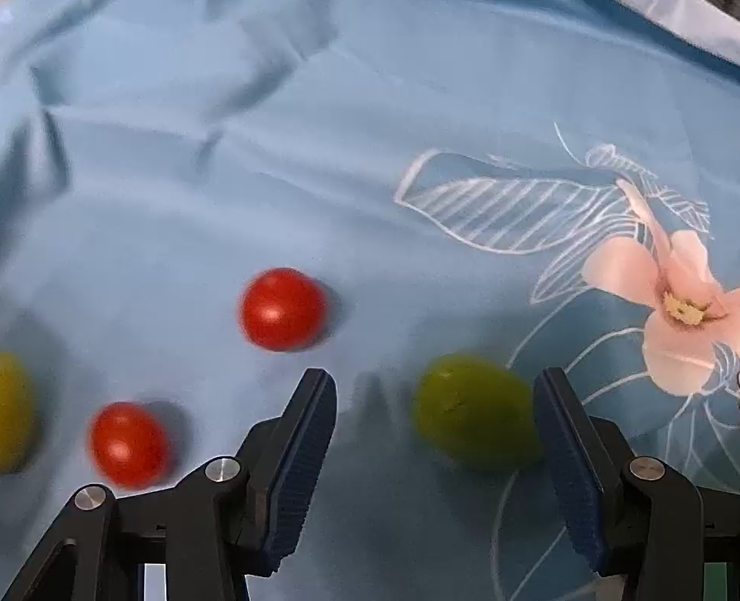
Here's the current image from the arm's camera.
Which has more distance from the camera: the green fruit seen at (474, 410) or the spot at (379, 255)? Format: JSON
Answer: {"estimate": "spot at (379, 255)"}
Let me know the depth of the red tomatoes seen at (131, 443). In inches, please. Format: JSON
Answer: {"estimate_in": 4.9}
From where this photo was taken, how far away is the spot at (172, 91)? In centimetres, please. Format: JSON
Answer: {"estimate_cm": 20.0}
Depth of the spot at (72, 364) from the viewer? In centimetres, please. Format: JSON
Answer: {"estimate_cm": 15.7}
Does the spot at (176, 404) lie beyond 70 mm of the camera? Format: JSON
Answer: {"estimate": true}
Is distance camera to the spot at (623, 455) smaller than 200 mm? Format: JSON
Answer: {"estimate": true}
